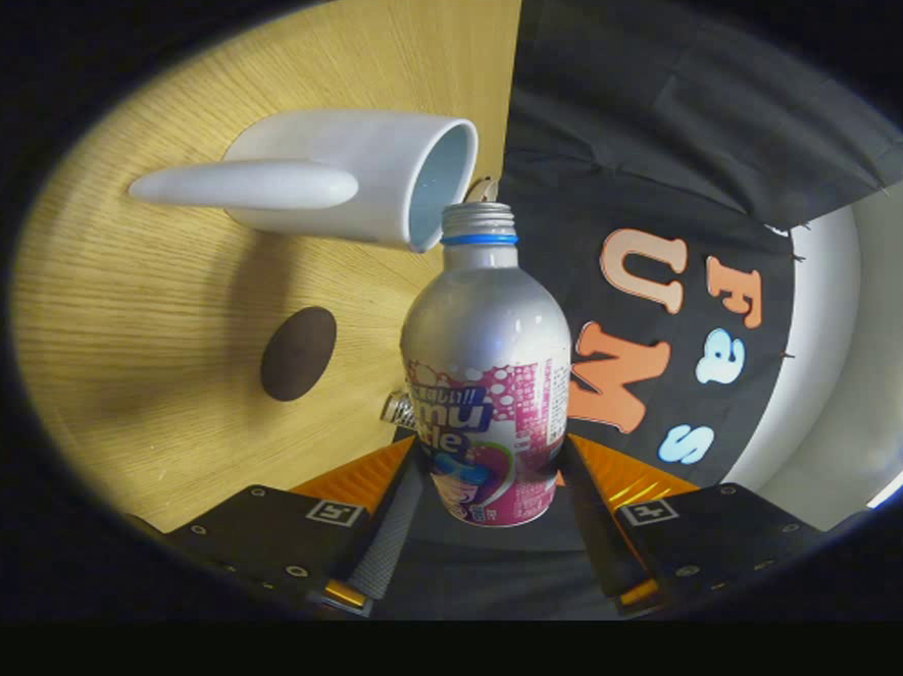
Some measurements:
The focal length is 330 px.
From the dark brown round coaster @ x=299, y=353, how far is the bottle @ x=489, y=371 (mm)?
Around 240 millimetres.

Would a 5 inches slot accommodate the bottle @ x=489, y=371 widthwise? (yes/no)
yes

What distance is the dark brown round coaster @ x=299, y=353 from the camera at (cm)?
About 27.2 centimetres.

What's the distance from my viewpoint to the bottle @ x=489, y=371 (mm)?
Estimated at 104 millimetres.

